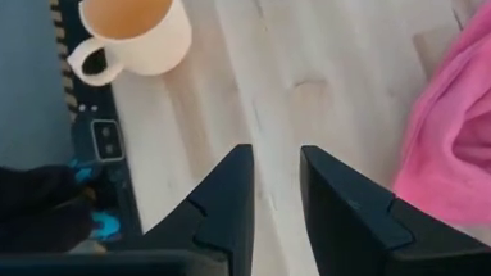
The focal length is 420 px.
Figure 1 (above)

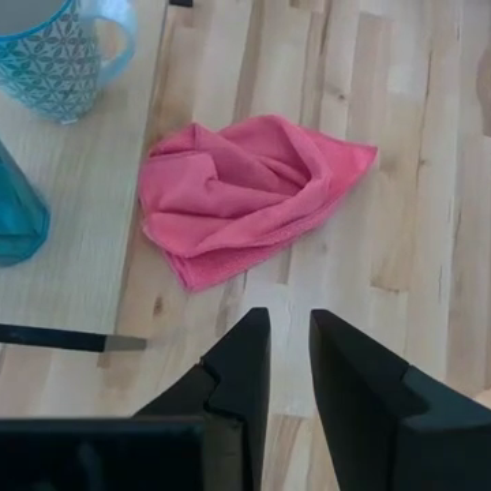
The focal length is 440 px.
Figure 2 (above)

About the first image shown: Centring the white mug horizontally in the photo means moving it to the right.
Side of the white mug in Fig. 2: left.
